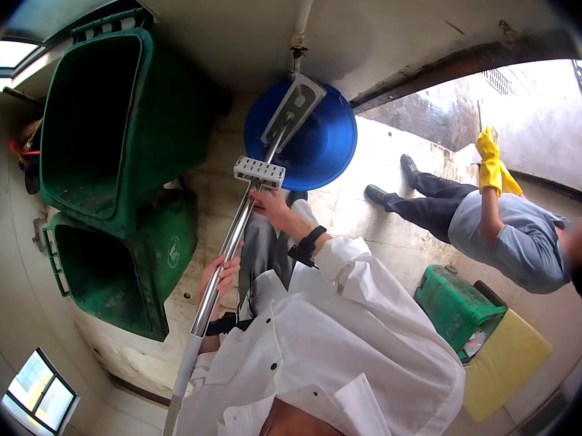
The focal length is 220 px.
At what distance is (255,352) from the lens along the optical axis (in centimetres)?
29.2

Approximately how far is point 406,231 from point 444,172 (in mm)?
624

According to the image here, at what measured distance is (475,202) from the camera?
0.68m

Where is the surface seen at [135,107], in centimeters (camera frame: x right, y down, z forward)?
(-39.3, -28.2, 41.0)

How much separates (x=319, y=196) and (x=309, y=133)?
0.45m

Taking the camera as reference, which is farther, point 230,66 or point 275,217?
point 230,66

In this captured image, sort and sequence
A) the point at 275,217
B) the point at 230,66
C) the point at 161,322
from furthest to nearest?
1. the point at 230,66
2. the point at 161,322
3. the point at 275,217

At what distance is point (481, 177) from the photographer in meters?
0.57

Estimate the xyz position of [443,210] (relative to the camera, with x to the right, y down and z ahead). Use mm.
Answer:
(698, -33, 848)

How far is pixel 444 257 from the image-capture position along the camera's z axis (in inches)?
70.80

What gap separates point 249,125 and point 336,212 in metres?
0.93

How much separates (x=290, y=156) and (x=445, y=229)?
99.8 cm

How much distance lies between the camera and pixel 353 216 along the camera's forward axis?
1.64 m

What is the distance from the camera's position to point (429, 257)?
176.6 cm

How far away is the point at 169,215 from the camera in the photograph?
103.2 cm

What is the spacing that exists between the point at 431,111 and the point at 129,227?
2.02 meters

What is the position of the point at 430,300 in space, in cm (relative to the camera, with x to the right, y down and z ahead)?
(119.7, 69.8, 153.2)

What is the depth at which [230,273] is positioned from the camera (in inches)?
19.72

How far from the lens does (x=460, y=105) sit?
4.603 ft

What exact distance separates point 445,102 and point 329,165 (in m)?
1.38

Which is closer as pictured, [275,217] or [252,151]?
[275,217]

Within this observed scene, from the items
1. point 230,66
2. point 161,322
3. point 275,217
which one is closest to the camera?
point 275,217
